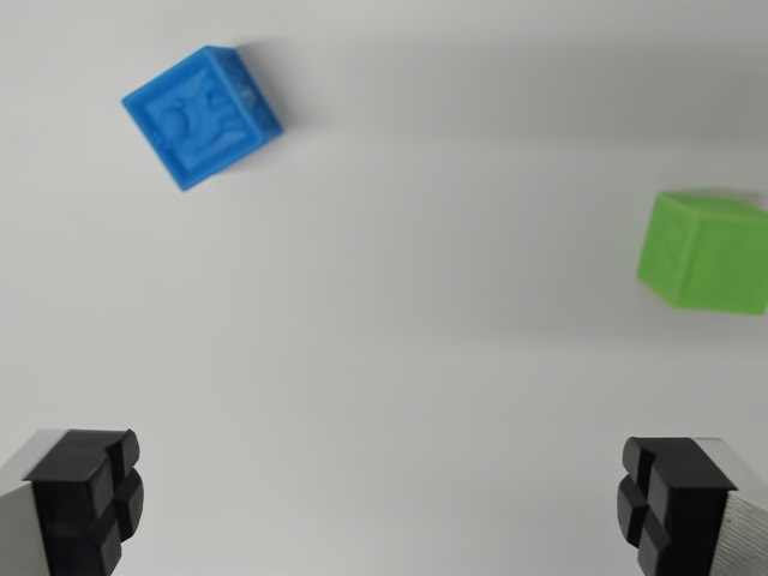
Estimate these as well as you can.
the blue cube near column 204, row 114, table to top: 5.1 centimeters
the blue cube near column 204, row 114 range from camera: 31.5 centimeters
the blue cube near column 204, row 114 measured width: 6.8 centimeters
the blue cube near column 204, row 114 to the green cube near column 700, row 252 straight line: 27.4 centimeters
